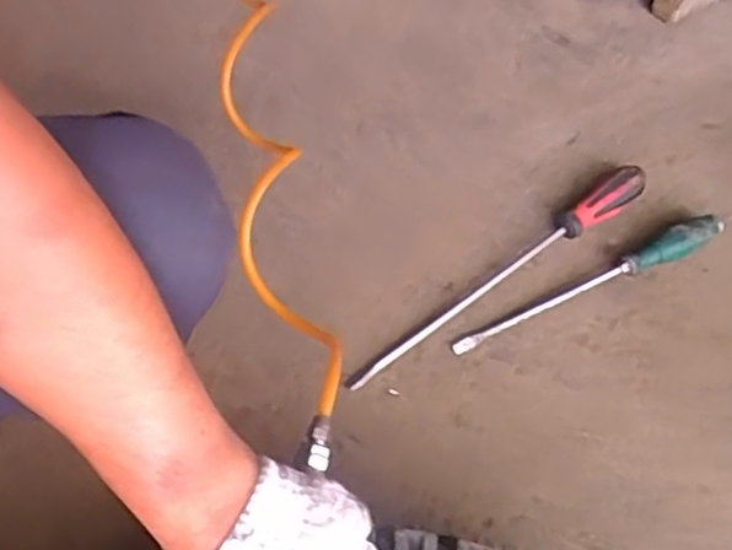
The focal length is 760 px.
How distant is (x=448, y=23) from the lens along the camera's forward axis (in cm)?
104.5

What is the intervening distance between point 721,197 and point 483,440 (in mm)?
418

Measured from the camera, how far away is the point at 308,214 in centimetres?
81.4

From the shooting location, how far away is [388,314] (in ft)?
2.460

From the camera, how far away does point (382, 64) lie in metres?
0.950

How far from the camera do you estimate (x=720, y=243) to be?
2.699ft

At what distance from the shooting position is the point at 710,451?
0.693 metres

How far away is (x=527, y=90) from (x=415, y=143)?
0.189 m

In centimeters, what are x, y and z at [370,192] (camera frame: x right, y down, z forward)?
(0.5, -9.2, 84.8)

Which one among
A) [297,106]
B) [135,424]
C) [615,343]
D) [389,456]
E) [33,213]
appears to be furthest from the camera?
[297,106]

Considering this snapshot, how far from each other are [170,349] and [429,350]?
387mm

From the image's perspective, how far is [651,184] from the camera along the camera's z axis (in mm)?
865

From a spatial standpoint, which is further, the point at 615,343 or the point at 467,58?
the point at 467,58

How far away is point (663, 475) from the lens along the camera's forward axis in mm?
681

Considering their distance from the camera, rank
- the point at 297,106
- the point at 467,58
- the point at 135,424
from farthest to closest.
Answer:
1. the point at 467,58
2. the point at 297,106
3. the point at 135,424

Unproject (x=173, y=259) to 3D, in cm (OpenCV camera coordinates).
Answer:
(-10.6, -0.8, 42.1)

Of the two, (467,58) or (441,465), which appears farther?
(467,58)

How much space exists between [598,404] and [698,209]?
282 millimetres

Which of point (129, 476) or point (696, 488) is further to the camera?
point (696, 488)

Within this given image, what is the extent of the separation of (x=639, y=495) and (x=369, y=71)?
0.565 metres

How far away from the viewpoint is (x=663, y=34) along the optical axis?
100.5 cm

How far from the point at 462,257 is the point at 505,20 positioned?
40.6 cm

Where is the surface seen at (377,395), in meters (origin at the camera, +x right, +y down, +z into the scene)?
(0.011, 0.112, 0.704)
